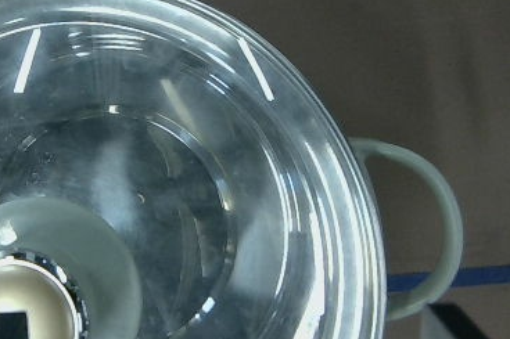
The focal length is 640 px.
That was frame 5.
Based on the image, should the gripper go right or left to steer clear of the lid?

right

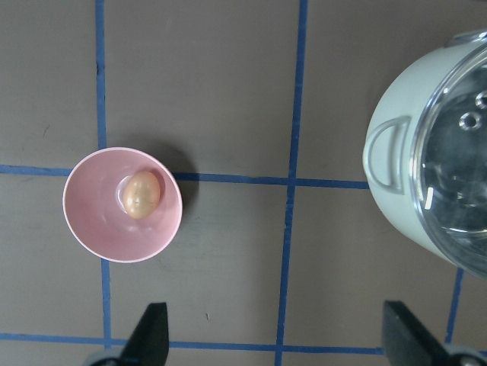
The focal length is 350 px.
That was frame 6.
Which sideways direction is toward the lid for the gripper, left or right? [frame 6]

right

